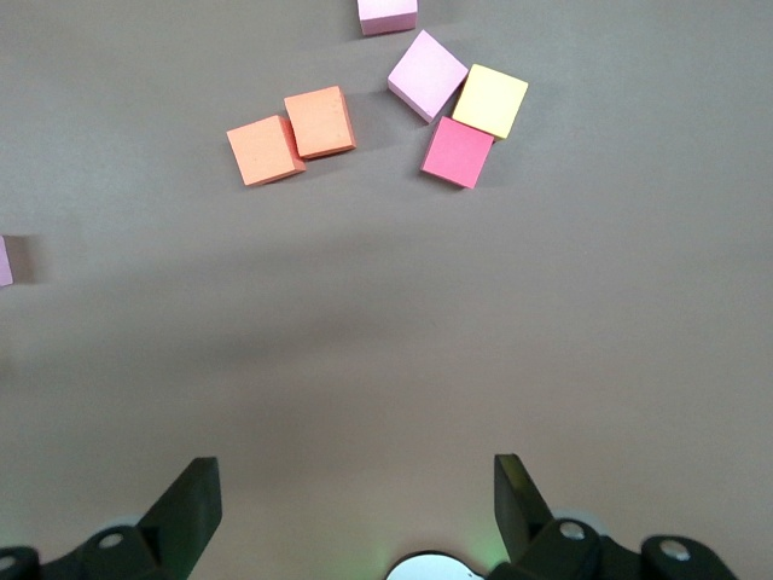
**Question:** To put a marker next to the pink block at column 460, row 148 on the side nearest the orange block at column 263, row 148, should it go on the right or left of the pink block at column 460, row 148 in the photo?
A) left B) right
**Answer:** A

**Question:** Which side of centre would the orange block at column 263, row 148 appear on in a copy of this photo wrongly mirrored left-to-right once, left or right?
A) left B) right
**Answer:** B

